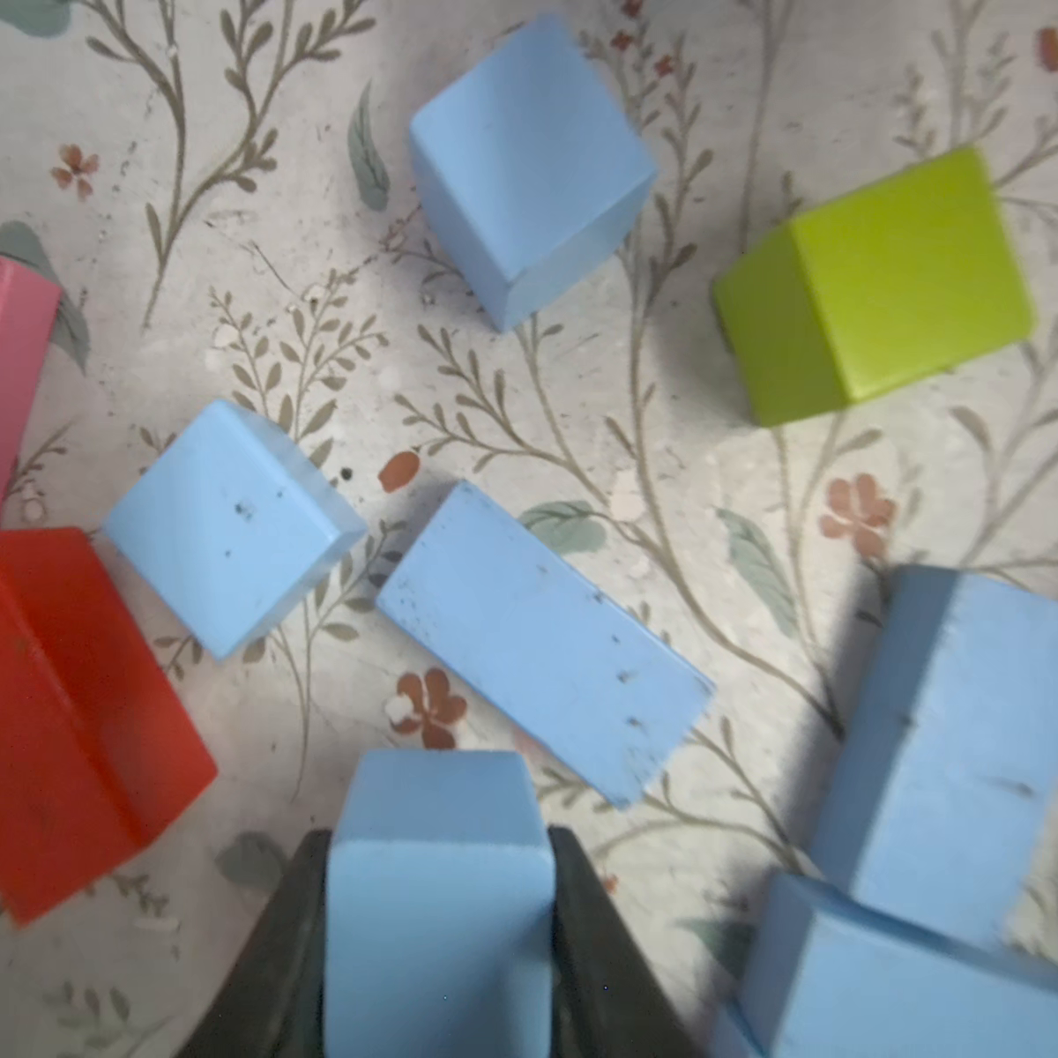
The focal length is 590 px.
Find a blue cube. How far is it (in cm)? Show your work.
Location: (437, 901)
Endpoints: (326, 902), (552, 908)
Size in the image = sqrt((552 - 326)^2 + (908 - 902)^2) = 226 px
True size: about 2.8 cm
Depth = focal length * true size / size in the image = 590 * 2.8 / 226 = 7.3 cm
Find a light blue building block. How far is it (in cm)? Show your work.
Location: (232, 523)
Endpoints: (160, 456), (302, 597)
Size in the image = sqrt((302 - 160)^2 + (597 - 456)^2) = 200 px
True size: about 3.5 cm
Depth = focal length * true size / size in the image = 590 * 3.5 / 200 = 10.3 cm
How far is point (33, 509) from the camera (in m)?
0.124
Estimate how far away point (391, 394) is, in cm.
11.8
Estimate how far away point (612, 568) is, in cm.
11.7
